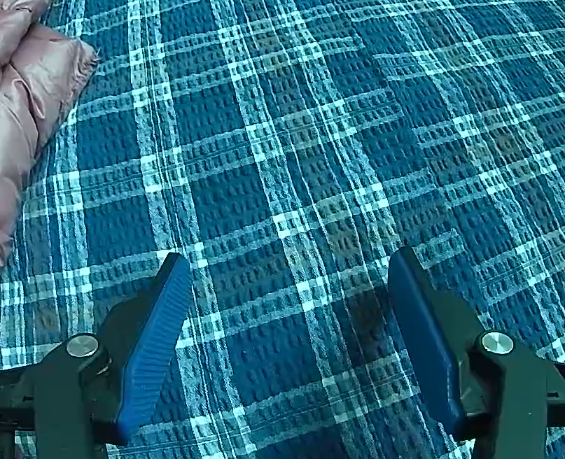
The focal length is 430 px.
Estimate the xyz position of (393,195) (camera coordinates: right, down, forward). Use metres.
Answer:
(0.038, -0.011, 0.145)

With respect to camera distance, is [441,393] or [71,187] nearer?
[441,393]

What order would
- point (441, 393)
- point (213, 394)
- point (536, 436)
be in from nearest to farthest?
1. point (536, 436)
2. point (441, 393)
3. point (213, 394)

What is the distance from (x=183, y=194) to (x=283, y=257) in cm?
4.1

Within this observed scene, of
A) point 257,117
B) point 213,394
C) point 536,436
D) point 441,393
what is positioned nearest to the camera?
point 536,436

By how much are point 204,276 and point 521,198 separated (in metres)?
0.117

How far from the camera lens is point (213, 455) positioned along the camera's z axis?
4.35 inches

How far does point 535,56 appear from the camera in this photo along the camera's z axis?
6.84 inches

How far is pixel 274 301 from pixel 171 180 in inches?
2.19

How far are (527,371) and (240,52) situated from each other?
0.161 m

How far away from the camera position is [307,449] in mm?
112

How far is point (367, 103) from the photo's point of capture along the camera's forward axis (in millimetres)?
162

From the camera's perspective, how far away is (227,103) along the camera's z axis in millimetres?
162

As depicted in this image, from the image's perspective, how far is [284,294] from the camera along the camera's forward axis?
0.132m

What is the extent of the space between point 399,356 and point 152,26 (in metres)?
0.176

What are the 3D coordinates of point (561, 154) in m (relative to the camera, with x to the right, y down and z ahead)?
(0.117, -0.027, 0.151)

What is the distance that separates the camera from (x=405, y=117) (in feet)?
0.521

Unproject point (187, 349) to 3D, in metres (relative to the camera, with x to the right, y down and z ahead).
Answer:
(-0.028, 0.037, 0.124)

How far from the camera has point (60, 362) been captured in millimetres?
72

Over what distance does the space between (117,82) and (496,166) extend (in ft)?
0.520

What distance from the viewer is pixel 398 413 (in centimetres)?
11.6

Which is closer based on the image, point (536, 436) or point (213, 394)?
point (536, 436)

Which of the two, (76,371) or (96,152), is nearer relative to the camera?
(76,371)
